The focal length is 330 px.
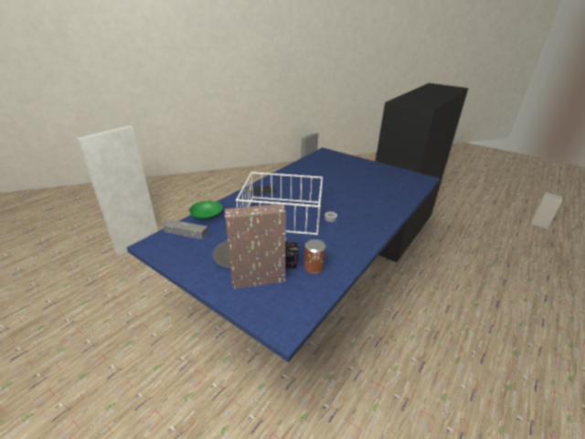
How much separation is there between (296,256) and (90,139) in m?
1.652

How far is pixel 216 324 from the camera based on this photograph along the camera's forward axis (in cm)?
197.6

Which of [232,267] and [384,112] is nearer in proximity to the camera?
[232,267]

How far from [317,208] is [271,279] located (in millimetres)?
572

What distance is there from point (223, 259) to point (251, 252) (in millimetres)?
237

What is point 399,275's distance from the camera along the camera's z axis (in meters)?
2.372

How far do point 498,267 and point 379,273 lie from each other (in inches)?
36.17

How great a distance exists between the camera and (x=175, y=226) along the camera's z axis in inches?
54.98

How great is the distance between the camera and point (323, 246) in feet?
3.871

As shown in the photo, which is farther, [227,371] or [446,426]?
[227,371]

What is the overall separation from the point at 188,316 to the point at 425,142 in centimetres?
179.2

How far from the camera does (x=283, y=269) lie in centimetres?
114.8

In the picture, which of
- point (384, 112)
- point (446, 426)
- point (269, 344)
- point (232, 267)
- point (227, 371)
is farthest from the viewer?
point (384, 112)

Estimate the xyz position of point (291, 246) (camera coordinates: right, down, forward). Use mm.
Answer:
(-5, 101, 1237)

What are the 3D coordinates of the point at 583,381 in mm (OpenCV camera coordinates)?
(1516, 845, 1712)

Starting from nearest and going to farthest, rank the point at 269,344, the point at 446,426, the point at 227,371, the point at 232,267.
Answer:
1. the point at 269,344
2. the point at 232,267
3. the point at 446,426
4. the point at 227,371

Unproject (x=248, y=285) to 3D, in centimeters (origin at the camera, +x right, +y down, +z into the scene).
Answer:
(-15.5, 23.2, 115.2)

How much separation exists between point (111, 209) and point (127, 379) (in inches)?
46.12

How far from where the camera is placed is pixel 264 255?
1097 millimetres

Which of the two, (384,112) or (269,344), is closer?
(269,344)

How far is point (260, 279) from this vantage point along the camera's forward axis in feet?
3.767

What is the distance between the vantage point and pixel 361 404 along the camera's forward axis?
5.213 feet

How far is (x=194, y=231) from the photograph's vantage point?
137.4 cm
